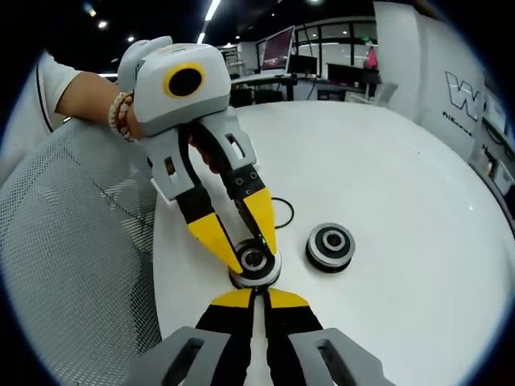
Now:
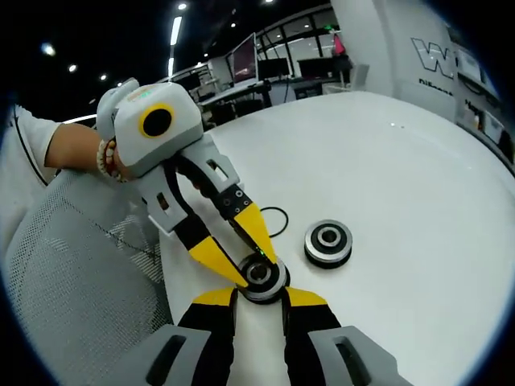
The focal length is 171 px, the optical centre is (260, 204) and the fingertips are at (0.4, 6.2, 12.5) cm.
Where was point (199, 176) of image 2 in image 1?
[214, 149]
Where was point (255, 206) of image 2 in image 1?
[267, 191]
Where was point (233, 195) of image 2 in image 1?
[247, 176]
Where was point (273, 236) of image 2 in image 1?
[277, 227]
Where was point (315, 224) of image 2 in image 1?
[322, 225]
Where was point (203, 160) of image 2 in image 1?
[222, 133]
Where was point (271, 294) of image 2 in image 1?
[262, 283]
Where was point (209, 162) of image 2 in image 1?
[228, 137]
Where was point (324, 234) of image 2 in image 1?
[329, 237]
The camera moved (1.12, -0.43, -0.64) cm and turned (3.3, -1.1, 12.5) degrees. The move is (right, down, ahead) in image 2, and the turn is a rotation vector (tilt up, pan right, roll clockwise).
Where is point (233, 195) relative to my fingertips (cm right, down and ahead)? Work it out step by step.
In image 1: (247, 176)
Lens distortion: small
With the camera's turn undone = (247, 176) rotated by (-3.3, 1.1, -12.5) degrees = (246, 189)
Shift in x = 246 − 233 = 13 px
Pixels from centre = 246 − 260 = -14 px
Depth = (focal length × move right − pixels from centre × move ahead) ÷ shift = (171 × 1.12 − (-14) × (-0.64)) ÷ 13 = (191.52 − 8.96) ÷ 13 = 182.56 ÷ 13 = 14.0 cm
Right of the camera = (x − centre x) × depth ÷ focal length = (233 − 260) × 14.0 ÷ 171 = -2.2 cm
Down from the camera = (y − centre y) × depth ÷ focal length = (195 − 204) × 14.0 ÷ 171 = -0.7 cm
Offset = (right, down, depth) − fingertips = (-2.2, -0.7, 14.0) − (0.4, 6.2, 12.5) = (-2.6, -6.9, 1.5) cm
Between the fingers? no
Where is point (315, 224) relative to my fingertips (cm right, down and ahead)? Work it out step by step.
In image 1: (322, 225)
Lens distortion: small
With the camera's turn undone = (322, 225) rotated by (-3.3, 1.1, -12.5) degrees = (330, 221)
Shift in x = 330 − 315 = 15 px
Pixels from centre = 330 − 260 = 70 px
Depth = (focal length × move right − pixels from centre × move ahead) ÷ shift = (171 × 1.12 − 70 × (-0.64)) ÷ 15 = (191.52 − (-44.8)) ÷ 15 = 236.32 ÷ 15 = 15.8 cm
Right of the camera ≈ 5.4 cm
Down from the camera ≈ 1.9 cm
Offset = (right, down, depth) − fingertips = (5.4, 1.9, 15.8) − (0.4, 6.2, 12.5) = (5.0, -4.3, 3.3) cm
Between the fingers? no
